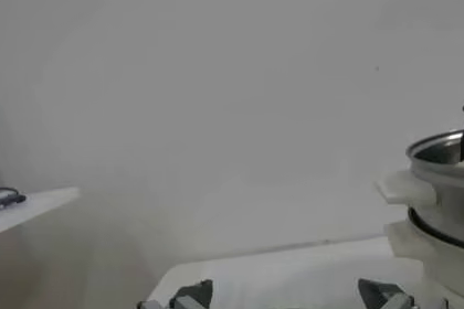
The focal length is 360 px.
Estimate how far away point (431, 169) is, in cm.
32.8
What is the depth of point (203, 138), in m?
0.716
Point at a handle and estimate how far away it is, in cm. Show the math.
Location: (402, 189)
Edges: (378, 188), (433, 188)
Span in pixels = 433 - 378 = 55 px
True span ≈ 5.4 cm
Distance = focal length * true span / span in pixels = 360 * 5.4 / 55 = 35.3 cm
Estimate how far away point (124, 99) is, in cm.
70.5
